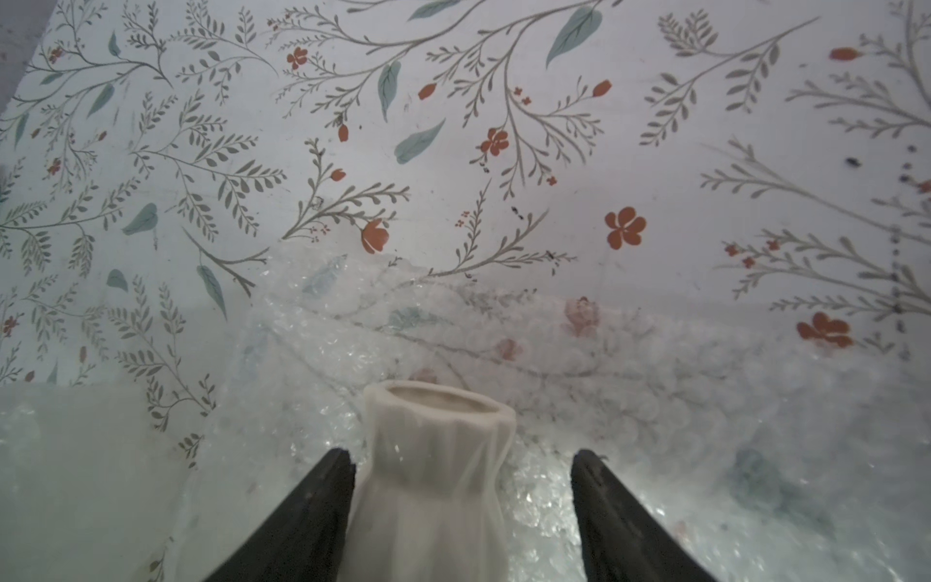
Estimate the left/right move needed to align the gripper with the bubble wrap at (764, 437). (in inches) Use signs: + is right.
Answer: +4.2
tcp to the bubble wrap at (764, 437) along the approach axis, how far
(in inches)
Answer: 0.7
